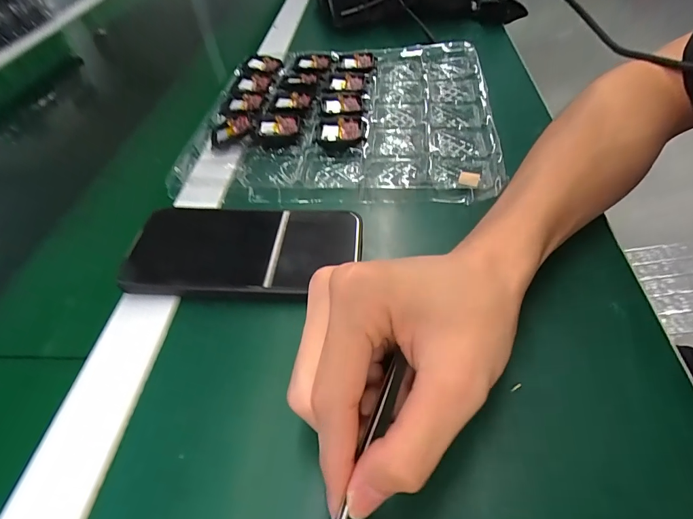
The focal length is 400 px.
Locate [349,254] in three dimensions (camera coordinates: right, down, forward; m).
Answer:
(0.002, -0.004, 0.275)

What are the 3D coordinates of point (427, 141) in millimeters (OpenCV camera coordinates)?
(75, -108, 364)

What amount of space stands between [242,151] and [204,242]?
0.12m

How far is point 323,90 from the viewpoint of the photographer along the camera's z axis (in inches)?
16.90

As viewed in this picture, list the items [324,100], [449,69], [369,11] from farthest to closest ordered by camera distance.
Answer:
[369,11] > [449,69] > [324,100]

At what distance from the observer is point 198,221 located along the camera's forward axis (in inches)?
11.88

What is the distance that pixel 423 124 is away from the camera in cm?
37.5

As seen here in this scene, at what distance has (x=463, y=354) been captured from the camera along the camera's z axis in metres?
0.17

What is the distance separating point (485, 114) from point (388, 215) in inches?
6.01

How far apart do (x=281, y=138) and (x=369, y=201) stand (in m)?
0.11

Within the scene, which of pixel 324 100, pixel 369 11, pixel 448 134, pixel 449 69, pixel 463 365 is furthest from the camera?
pixel 369 11

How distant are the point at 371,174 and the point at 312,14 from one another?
417 mm

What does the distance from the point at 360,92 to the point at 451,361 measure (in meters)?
0.34

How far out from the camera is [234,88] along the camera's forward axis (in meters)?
0.45

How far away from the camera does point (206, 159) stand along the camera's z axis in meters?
0.37

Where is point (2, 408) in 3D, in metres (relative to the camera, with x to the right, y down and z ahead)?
(-1.083, 0.469, 1.245)

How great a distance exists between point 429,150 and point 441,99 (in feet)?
0.33

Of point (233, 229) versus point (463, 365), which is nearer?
point (463, 365)

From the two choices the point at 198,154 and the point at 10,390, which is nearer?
the point at 198,154

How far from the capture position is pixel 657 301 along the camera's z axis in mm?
1052

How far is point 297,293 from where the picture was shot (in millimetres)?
253

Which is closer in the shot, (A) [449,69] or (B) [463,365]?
(B) [463,365]

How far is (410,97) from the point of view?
0.42 meters
